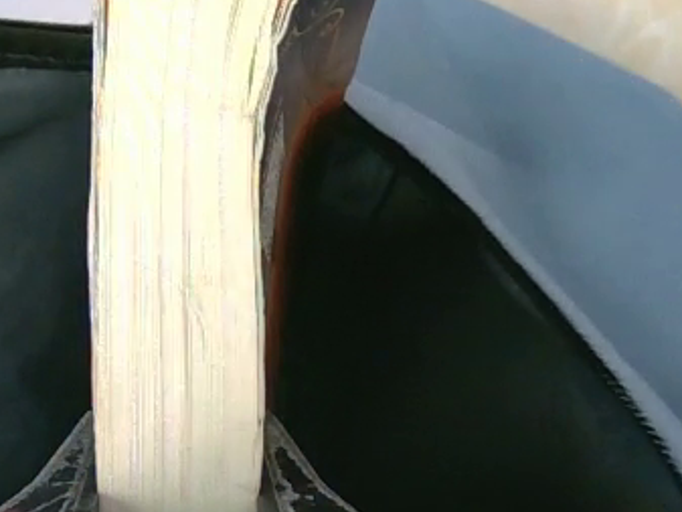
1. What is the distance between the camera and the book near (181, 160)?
11.9 cm.
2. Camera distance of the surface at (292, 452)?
12.0 cm.
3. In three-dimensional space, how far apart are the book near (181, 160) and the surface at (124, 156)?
0.8 cm.
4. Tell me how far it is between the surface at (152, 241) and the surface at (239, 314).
1.5 cm.
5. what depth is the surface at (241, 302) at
11.7 cm.
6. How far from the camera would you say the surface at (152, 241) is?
11.6 cm.
